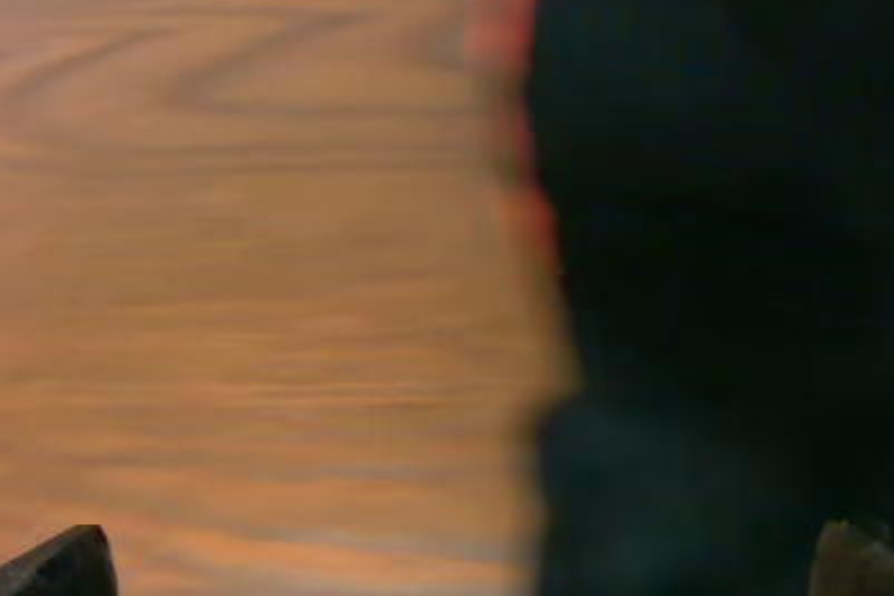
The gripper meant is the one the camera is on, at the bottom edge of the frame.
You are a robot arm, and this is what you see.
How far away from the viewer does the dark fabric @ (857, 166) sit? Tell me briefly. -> I'd say 11.3 inches.
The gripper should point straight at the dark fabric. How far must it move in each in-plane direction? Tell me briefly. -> Shift 6.2 inches to the right and 0.2 inches up.
